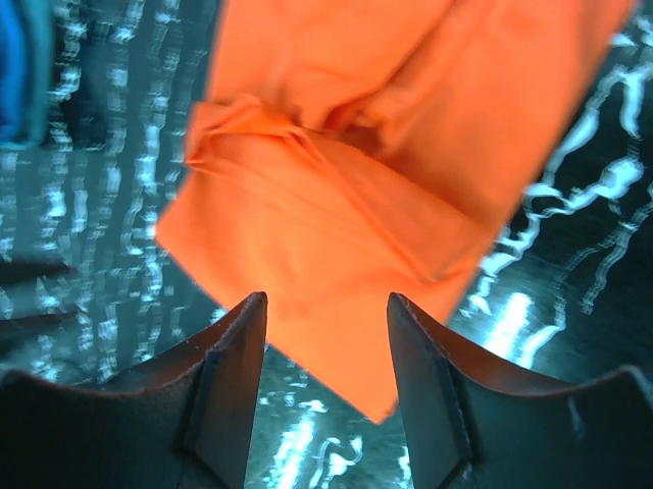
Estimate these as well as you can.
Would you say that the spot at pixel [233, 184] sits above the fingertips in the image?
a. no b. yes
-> b.
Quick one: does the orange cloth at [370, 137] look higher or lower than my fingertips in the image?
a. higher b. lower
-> a.
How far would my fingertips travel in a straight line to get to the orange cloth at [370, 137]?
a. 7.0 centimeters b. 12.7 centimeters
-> b.
